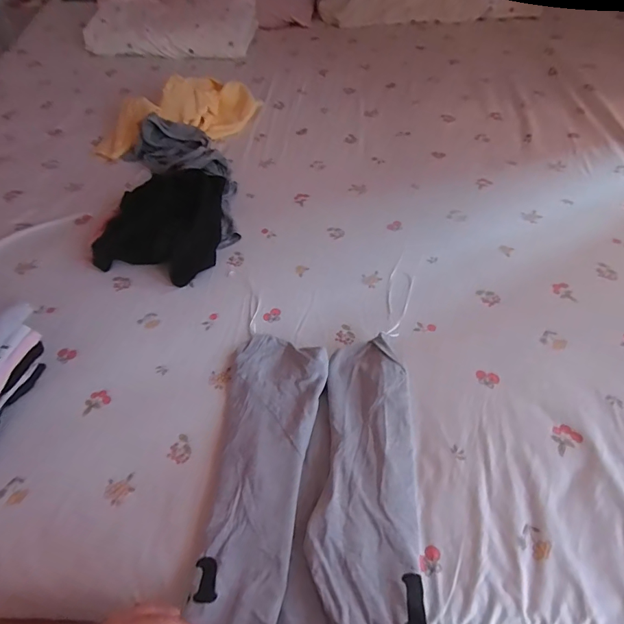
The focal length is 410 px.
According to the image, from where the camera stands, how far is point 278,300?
0.669 m

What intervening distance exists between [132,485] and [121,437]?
0.213 feet

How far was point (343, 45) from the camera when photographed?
1.208m

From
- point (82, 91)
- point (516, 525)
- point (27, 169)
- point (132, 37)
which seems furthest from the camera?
point (132, 37)

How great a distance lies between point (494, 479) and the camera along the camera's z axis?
474mm

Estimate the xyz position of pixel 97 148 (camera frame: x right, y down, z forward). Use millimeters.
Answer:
(-469, -357, 896)

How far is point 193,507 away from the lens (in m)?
0.469

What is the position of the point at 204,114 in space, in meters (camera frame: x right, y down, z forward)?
(-0.242, -0.443, 0.930)

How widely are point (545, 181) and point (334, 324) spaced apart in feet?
1.694

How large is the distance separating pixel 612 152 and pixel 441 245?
441 mm

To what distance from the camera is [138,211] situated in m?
0.724

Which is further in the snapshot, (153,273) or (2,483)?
(153,273)

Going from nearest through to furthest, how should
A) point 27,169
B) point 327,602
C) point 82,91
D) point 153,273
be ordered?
point 327,602
point 153,273
point 27,169
point 82,91

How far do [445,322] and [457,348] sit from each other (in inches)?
1.84

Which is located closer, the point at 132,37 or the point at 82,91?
the point at 82,91

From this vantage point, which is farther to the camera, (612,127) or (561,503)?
(612,127)

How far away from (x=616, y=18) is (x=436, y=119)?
68.9cm

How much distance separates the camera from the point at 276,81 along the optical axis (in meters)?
1.105

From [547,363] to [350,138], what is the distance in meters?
0.630

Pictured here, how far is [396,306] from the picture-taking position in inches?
25.36

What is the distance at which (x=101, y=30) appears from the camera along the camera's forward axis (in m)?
1.138

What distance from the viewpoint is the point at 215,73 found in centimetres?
114.9

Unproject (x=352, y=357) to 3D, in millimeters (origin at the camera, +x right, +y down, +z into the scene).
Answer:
(55, 63, 570)
